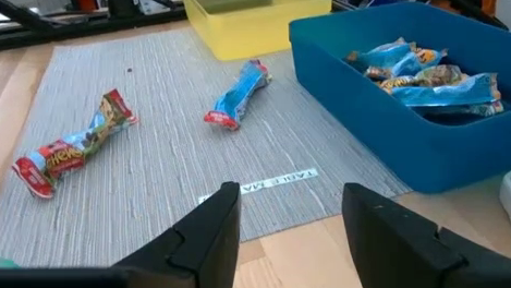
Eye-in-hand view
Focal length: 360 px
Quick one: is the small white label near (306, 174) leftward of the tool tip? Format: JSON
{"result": false}
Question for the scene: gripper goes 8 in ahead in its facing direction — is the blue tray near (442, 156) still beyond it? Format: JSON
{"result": false}
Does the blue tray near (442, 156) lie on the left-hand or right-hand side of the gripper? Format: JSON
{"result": "right"}
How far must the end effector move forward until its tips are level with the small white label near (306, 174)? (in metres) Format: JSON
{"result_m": 0.169}
